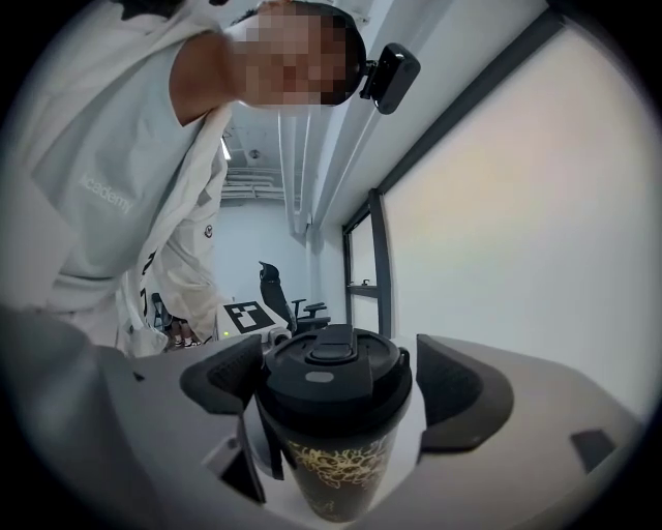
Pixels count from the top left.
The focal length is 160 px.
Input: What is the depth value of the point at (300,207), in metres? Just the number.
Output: 2.116
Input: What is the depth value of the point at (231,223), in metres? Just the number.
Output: 2.824
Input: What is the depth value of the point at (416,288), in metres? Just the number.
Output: 0.943
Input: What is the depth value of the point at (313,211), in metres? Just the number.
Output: 2.357
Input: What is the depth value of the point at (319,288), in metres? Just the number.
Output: 2.683
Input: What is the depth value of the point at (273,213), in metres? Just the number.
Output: 3.040
